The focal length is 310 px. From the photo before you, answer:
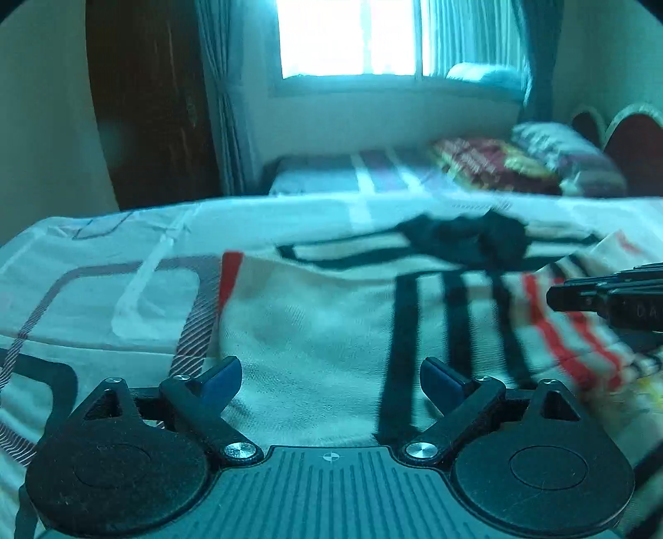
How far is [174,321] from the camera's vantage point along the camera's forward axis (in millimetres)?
216

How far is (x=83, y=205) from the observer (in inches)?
55.96

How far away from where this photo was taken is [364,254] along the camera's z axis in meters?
0.266

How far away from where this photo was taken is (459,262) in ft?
0.823

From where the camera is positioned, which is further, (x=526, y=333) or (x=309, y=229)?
(x=309, y=229)

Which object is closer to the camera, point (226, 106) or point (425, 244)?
point (425, 244)

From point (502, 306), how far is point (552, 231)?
17.8 cm

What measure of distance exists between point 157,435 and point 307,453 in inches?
1.52

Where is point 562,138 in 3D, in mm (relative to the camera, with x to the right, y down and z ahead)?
(1219, -793, 1139)

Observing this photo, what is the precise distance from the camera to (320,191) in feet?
3.648

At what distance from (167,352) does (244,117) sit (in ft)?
5.125

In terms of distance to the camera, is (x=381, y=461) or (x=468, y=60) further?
(x=468, y=60)

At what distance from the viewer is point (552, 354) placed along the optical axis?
167mm

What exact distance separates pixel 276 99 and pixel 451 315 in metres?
1.676

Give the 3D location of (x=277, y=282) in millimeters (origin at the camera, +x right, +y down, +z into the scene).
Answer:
(-42, -5, 235)

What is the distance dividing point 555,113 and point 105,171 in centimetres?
306.8

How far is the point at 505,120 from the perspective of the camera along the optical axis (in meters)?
1.537

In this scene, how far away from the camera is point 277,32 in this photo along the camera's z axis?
123.8cm

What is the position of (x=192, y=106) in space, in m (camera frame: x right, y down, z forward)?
(-0.800, -1.041, 1.404)

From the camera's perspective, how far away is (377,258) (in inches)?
10.26

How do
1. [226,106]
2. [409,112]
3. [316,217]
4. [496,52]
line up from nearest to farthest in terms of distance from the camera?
[316,217] < [226,106] < [409,112] < [496,52]

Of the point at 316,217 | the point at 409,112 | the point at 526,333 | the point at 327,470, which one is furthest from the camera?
the point at 409,112

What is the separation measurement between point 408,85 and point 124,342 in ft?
6.057
